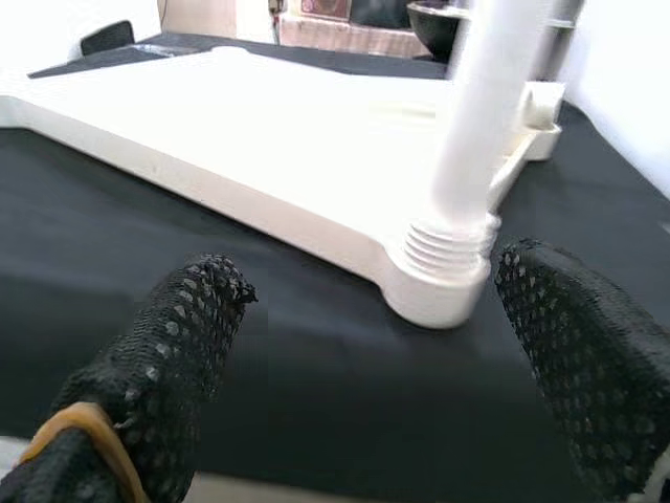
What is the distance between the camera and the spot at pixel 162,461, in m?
Around 0.061 m.
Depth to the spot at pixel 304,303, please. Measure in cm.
26.6 cm.
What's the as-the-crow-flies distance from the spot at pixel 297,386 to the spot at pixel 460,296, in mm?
My estimate is 102 mm.
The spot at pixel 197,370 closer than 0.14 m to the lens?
Yes
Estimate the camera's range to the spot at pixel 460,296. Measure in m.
About 0.229 m from the camera.
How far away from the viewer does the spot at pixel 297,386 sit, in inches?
9.2 in or so.
